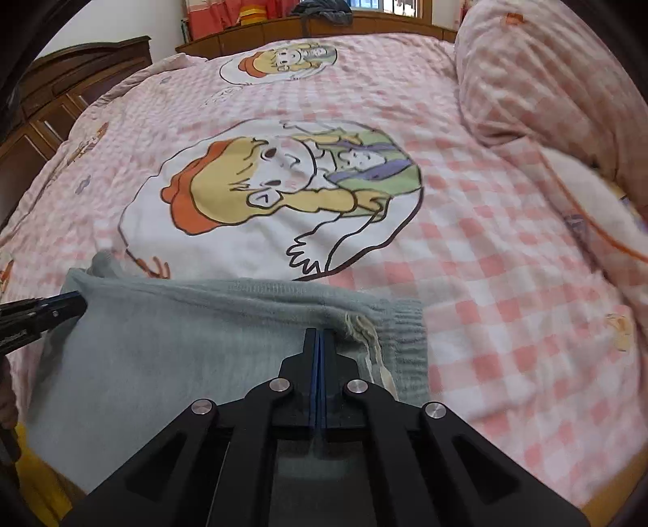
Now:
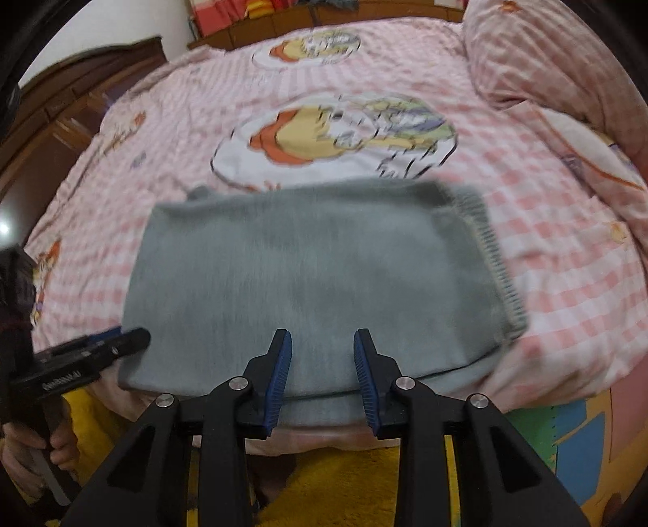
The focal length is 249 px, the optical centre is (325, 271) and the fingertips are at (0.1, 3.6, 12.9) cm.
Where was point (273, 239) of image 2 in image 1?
[138, 358]
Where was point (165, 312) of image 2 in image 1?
[63, 402]
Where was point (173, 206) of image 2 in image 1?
[76, 274]
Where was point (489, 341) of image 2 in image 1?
out of view
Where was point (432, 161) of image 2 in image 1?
[375, 237]
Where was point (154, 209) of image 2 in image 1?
[69, 268]
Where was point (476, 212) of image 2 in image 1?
[409, 351]
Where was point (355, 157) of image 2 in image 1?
[266, 226]
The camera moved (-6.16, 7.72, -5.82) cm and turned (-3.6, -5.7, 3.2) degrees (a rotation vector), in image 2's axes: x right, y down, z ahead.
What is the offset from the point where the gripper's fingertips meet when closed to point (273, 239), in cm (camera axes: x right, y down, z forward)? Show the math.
Match in image 1: (138, 358)
Lens distortion: too large to triangulate
Estimated depth ≈ 18.6 cm
Right of the camera = (x − centre x) × depth / focal length = (273 − 325) × 18.6 / 249 = -3.9 cm
Down from the camera = (y − centre y) × depth / focal length = (239 − 271) × 18.6 / 249 = -2.4 cm
Offset = (right, down, depth) − fingertips = (-3.9, -2.4, 18.6) − (0.1, 3.6, 12.9) = (-4.0, -6.0, 5.7) cm
Between the fingers? no
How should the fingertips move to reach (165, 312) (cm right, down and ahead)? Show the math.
Match in image 1: (63, 402)
Lens distortion: too large to triangulate
Estimated depth ≈ 17.0 cm
Right of the camera ≈ -12.9 cm
Down from the camera ≈ 3.4 cm
Offset = (right, down, depth) − fingertips = (-12.9, 3.4, 17.0) − (0.1, 3.6, 12.9) = (-13.0, -0.2, 4.1) cm
Between the fingers? no
